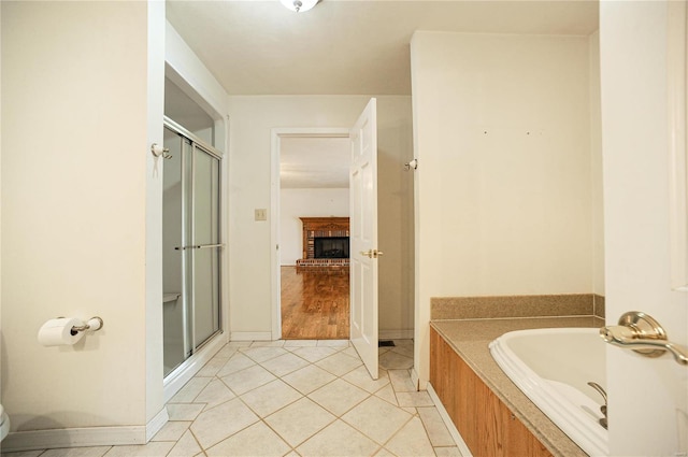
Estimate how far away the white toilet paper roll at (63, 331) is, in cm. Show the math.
Opposite edges: (37, 334), (82, 334)
Actual size ≈ 19.9 cm
Apparent size = 82 - 37 = 45 px
Focal length ≈ 260 px
Distance = focal length · actual size / apparent size = 260 · 19.9 / 45 = 115.0 cm
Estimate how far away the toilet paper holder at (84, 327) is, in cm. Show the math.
Opposite edges: (56, 319), (101, 318)
Actual size ≈ 21.0 cm
Apparent size = √((101 - 56)² + (319 - 318)²) = 45 px
Distance = focal length · actual size / apparent size = 260 · 21.0 / 45 = 121.3 cm
